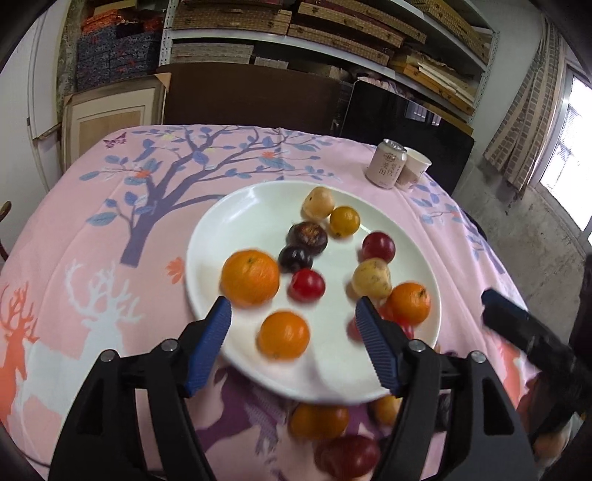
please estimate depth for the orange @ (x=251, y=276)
Around 16.3 centimetres.

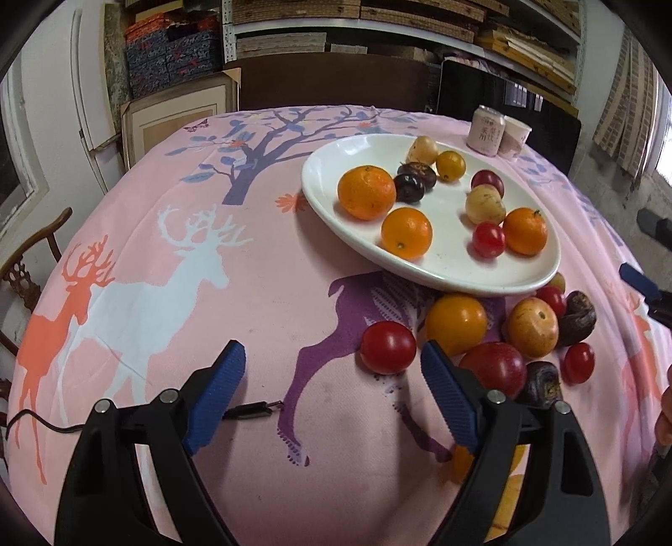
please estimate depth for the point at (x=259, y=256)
Around 19.2 centimetres.

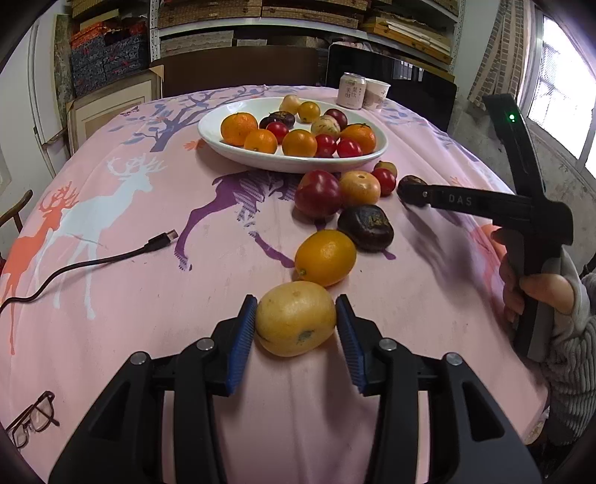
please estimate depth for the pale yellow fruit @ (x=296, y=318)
Around 9.9 centimetres.

